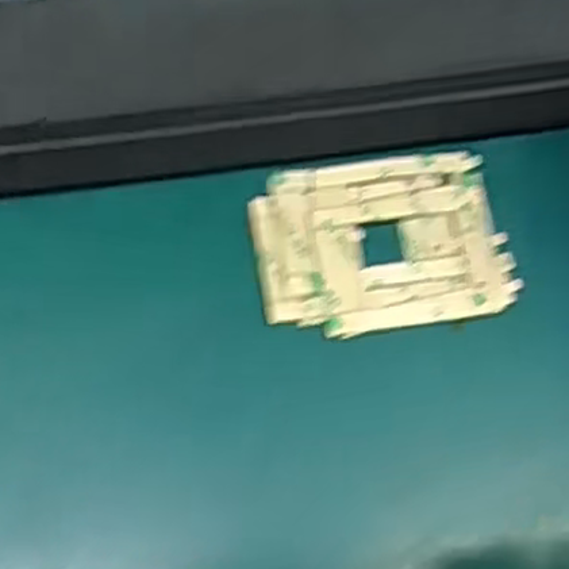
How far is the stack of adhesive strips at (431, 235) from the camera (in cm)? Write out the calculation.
Edges: (257, 276), (507, 238)
Physical size: about 7.6 cm
Size in the image = sqrt((507 - 257)^2 + (276 - 238)^2) = 253 px
Focal length: about 960 px
Distance from the camera = focal length * physical size / size in the image = 960 * 7.6 / 253 = 28.8 cm
